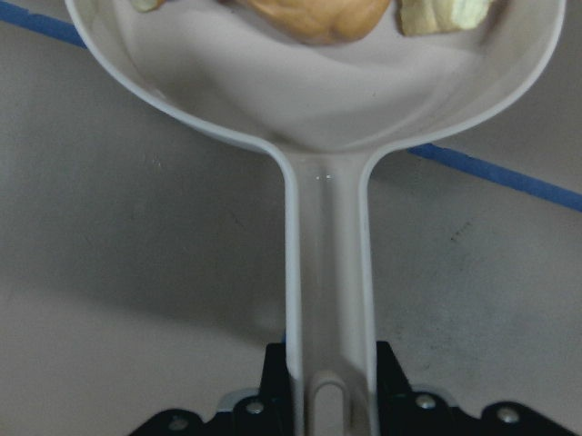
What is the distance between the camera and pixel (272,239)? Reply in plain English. About 23.4 cm from the camera.
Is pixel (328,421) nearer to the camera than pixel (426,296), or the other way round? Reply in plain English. Pixel (328,421), I think.
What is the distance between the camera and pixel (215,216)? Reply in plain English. About 23.1 cm from the camera.
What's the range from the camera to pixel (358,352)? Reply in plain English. It's about 13.8 cm away.
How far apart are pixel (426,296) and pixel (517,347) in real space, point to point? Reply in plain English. approx 6.5 cm
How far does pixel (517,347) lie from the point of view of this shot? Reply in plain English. 24.9 cm from the camera.
